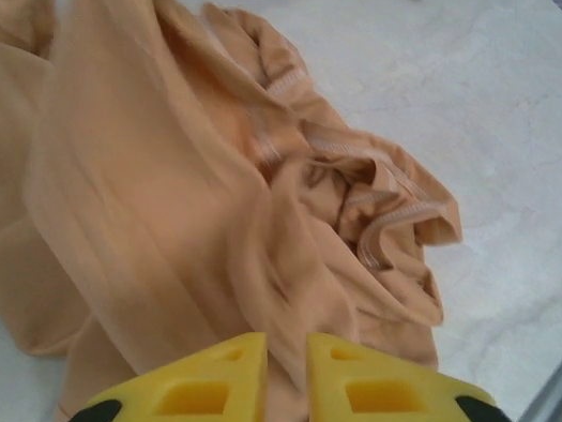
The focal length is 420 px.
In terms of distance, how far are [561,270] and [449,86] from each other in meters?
0.190

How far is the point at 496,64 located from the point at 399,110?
0.523 feet

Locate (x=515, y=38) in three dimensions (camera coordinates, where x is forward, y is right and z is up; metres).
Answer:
(0.467, 0.268, 0.197)

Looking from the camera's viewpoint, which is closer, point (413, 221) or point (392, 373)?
point (392, 373)

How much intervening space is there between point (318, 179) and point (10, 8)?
0.700 ft

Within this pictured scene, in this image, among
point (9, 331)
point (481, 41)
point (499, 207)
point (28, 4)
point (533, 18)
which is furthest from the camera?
point (533, 18)

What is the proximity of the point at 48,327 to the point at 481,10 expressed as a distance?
51.7 centimetres

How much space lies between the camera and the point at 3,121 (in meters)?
0.213

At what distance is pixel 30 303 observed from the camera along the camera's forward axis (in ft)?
0.680

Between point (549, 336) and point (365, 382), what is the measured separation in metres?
0.322

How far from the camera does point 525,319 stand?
1.041 ft

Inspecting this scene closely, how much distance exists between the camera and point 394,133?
34.7cm

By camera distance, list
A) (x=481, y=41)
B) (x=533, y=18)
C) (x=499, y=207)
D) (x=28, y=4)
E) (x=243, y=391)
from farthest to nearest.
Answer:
(x=533, y=18) > (x=481, y=41) > (x=499, y=207) > (x=28, y=4) > (x=243, y=391)

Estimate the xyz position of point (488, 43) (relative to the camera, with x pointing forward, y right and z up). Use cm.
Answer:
(44.5, 22.5, 18.2)

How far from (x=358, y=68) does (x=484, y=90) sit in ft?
0.467

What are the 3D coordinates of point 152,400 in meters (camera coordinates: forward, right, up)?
(0.063, -0.019, -0.028)

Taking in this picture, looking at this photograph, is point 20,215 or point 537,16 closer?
point 20,215

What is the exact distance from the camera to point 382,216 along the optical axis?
0.259m

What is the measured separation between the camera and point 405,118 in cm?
35.8

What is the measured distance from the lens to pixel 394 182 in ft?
0.859

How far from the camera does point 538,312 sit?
12.77 inches

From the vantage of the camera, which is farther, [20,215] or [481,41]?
[481,41]

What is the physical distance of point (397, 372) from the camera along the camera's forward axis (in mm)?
69
